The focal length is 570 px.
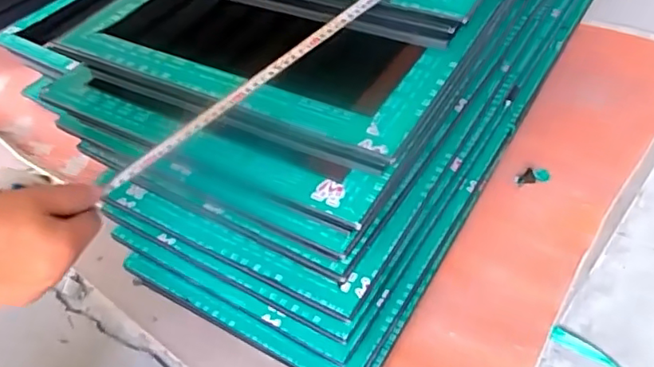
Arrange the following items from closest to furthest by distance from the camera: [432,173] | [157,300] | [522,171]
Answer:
[432,173] < [157,300] < [522,171]

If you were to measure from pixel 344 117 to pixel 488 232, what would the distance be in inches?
27.57

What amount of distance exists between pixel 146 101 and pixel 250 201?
197mm

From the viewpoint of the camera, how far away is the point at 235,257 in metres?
0.80

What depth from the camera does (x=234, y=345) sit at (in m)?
1.07

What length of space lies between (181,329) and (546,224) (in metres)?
0.77

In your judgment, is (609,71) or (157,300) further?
(609,71)

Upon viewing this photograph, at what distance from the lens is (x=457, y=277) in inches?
44.53

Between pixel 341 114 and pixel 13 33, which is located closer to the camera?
pixel 341 114

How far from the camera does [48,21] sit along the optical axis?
1.55 meters

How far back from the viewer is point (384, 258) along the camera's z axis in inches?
30.76

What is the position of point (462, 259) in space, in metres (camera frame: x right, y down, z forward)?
(0.271, 0.153, 1.155)

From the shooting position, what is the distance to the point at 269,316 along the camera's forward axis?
87.5 centimetres

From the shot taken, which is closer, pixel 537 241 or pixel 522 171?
pixel 537 241

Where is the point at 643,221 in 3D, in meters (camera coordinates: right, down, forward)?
(0.654, 0.080, 1.218)

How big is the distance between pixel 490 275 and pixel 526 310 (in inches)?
3.69

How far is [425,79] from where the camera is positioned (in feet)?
2.05

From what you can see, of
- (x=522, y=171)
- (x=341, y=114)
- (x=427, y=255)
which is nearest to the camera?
(x=341, y=114)

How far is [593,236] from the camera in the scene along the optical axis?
117.9cm

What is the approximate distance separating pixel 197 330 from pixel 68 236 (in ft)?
2.44

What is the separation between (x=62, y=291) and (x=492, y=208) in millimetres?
922

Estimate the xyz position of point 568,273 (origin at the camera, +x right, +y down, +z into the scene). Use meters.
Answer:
(0.465, 0.175, 1.126)

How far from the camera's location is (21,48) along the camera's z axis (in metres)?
1.46
